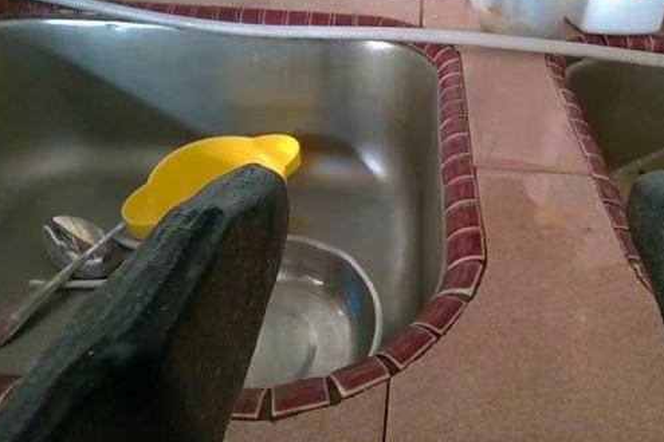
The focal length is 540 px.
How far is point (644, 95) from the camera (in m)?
0.45
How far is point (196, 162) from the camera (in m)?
0.46
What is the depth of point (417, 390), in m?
0.18
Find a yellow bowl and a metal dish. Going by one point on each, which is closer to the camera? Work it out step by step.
Yellow bowl: pixel (191, 166), depth ≈ 45.2 cm
Metal dish: pixel (322, 327), depth ≈ 38.1 cm
Compare the depths: 38.1 < 45.2
Closer: metal dish
